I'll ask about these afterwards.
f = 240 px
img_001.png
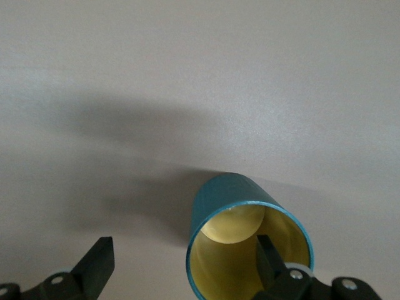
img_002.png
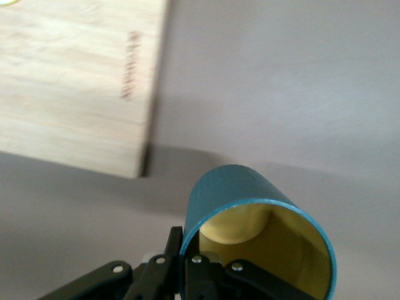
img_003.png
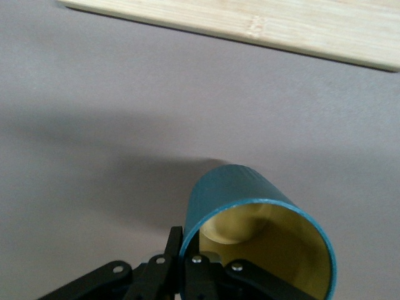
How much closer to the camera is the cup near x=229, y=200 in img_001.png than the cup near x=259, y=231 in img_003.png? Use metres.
0.052 m

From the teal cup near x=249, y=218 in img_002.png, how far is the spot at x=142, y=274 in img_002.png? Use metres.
0.126 m

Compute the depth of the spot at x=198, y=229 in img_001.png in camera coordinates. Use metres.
0.152 m

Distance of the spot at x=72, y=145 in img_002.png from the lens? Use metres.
0.264 m

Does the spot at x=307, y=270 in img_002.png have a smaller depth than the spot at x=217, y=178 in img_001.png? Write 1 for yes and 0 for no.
1

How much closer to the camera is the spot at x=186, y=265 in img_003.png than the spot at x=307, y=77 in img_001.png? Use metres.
0.116 m

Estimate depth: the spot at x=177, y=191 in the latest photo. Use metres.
0.250 m

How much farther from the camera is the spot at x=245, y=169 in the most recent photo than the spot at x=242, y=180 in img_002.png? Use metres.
0.062 m

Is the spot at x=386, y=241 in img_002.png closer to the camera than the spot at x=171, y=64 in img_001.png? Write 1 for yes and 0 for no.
0

